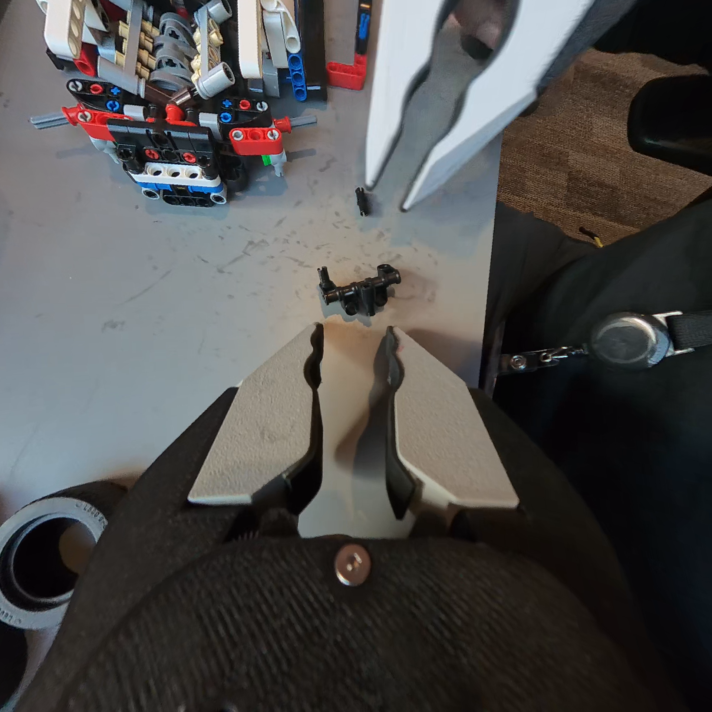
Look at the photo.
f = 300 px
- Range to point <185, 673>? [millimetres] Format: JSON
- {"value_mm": 39}
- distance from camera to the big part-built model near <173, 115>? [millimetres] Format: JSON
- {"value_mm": 137}
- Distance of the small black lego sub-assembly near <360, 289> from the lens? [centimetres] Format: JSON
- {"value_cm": 14.6}
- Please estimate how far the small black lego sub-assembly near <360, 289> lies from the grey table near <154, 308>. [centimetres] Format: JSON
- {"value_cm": 10.1}
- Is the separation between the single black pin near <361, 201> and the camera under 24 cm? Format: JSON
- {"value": true}
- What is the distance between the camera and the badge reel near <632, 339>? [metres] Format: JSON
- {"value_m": 0.147}
